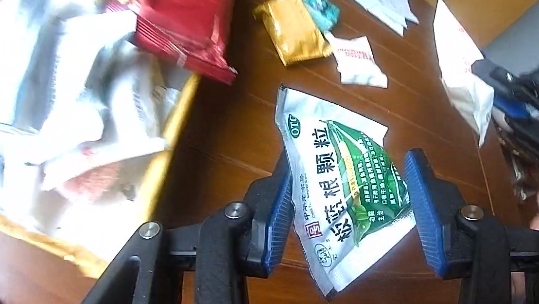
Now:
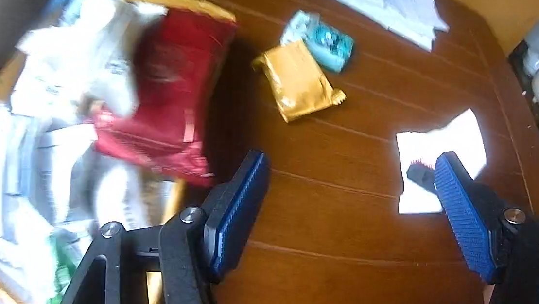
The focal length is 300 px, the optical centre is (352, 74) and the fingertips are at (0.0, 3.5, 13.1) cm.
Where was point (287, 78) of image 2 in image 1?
[287, 26]
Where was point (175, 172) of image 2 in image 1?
[196, 66]
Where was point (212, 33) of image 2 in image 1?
out of view
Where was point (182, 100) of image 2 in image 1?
[208, 8]
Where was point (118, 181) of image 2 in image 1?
[132, 77]
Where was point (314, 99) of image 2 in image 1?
[309, 48]
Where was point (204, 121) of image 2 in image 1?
[226, 33]
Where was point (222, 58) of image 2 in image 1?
out of view
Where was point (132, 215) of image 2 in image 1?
[140, 104]
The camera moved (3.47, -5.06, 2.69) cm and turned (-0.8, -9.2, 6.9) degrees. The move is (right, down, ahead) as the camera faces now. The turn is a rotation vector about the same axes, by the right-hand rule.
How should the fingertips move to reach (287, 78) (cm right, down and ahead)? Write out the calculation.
Match in image 1: (287, 26)
Lens distortion: small
Corrected for the turn = (287, 26) rotated by (0.8, 9.2, -6.9) degrees = (331, 28)
Disparity in y = 28 - 78 = -50 px
Pixels from centre = 28 - 74 = -46 px
Depth = (focal length * move down - pixels from centre * move ahead) / disparity = (300 * (-5.06) - (-46) * 2.69) / (-50) = (-1518 - (-123.74)) / (-50) = -1394.26 / (-50) = 27.9 cm
Right of the camera = (x - centre x) * depth / focal length = (287 - 352) * 27.9 / 300 = -6.0 cm
Down from the camera = (y - centre y) * depth / focal length = (78 - 74) * 27.9 / 300 = 0.4 cm
Offset = (right, down, depth) - fingertips = (-6.0, 0.4, 27.9) - (0.0, 3.5, 13.1) = (-6.0, -3.1, 14.8) cm
Would the fingertips close on that exact spot? no
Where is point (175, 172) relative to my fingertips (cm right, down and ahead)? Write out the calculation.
Match in image 1: (196, 66)
Lens distortion: too large to triangulate
Depth by eye ≈ 13.6 cm
Right of the camera ≈ -9.6 cm
Down from the camera ≈ 5.3 cm
Offset = (right, down, depth) - fingertips = (-9.6, 5.3, 13.6) - (0.0, 3.5, 13.1) = (-9.6, 1.8, 0.5) cm
Would the fingertips close on that exact spot? no
